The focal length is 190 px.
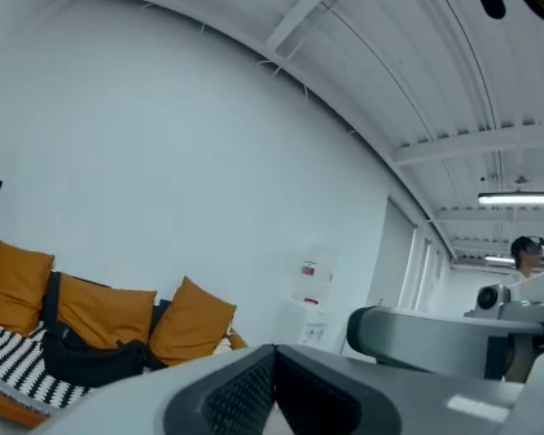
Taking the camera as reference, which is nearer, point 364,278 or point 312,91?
point 312,91

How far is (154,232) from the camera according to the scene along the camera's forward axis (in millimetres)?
1101

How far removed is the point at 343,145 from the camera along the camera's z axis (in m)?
2.067

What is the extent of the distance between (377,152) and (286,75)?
133.9 cm

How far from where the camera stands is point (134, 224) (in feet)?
3.421

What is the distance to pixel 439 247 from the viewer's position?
3.939 m

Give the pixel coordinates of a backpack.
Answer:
(95, 361)

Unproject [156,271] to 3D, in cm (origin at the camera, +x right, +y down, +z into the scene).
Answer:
(-72.0, 31.2, 107.5)

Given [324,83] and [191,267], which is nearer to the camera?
[191,267]

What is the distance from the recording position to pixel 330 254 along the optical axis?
1448mm

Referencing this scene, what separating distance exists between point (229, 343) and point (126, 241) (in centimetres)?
89.5

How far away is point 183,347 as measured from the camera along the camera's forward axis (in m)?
0.866

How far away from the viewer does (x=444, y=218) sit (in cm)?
302.1

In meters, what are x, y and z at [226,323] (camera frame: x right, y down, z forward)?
(-0.298, 0.664, 1.108)

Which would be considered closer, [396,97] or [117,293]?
[117,293]

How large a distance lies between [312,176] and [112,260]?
1.673 m

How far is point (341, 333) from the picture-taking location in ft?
6.116

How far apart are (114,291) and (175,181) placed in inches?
29.45
